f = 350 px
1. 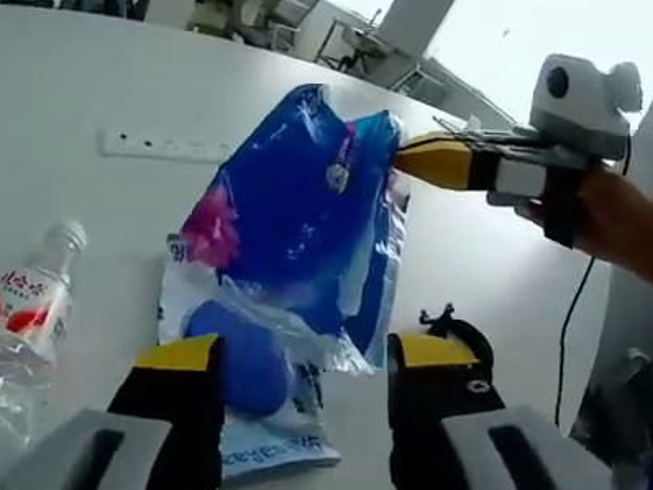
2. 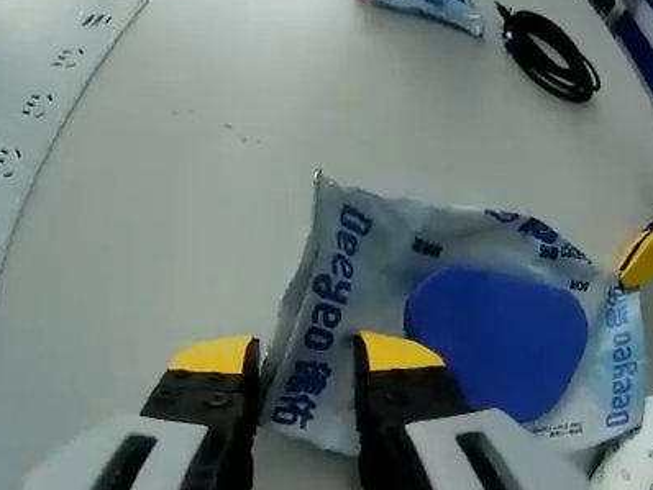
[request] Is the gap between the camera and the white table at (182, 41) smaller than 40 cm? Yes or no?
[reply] yes
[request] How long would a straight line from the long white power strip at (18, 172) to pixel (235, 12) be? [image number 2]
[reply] 17.7 cm
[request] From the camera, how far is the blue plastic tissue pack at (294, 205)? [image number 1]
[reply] 17.3 cm, roughly.
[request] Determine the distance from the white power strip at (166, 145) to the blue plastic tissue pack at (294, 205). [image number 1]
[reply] It's about 31.0 cm.
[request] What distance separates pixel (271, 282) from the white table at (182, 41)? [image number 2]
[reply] Straight line: 16.0 cm.
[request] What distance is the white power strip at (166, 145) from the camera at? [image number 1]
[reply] Roughly 39.6 cm.
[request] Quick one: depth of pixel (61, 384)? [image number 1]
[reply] Roughly 16.9 cm.
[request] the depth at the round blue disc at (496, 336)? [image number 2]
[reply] Roughly 13.8 cm from the viewpoint.
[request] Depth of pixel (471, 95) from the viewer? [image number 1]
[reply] Roughly 227.5 cm from the viewpoint.
